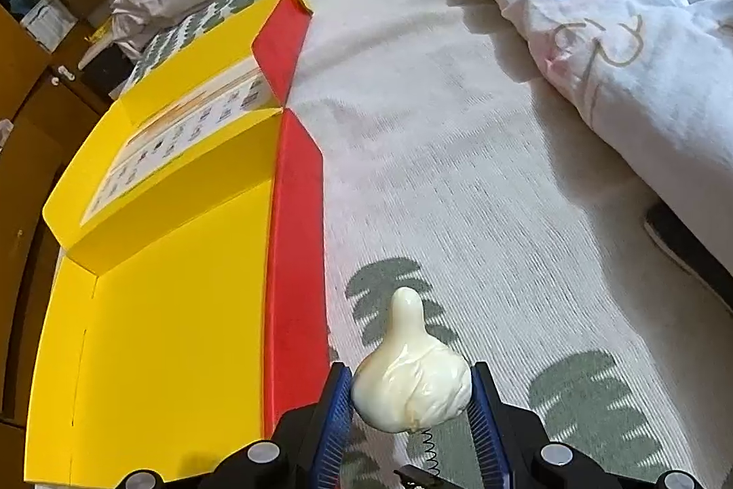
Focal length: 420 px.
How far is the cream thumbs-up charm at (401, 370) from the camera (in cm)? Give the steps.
Physical size ≈ 2.8 cm
Edge pixels: (354, 405), (440, 342)
Size in pixels = √((440 - 354)² + (405 - 342)²) = 107 px
Depth = focal length × physical size / size in pixels = 420 × 2.8 / 107 = 11.0 cm
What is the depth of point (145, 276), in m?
0.348
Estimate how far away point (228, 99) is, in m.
0.358
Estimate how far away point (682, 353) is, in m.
0.181
